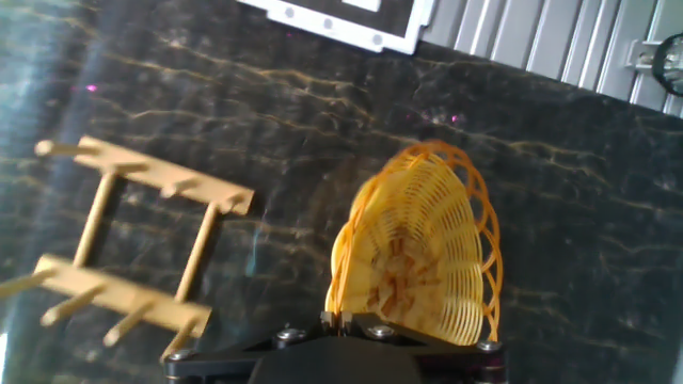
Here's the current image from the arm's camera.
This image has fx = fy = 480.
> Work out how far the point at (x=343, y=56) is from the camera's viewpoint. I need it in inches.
18.1
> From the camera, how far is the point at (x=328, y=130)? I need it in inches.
18.2
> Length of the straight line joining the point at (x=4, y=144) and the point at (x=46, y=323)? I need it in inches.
6.5
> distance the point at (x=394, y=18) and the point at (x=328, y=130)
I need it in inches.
4.9
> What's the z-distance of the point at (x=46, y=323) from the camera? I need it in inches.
17.2
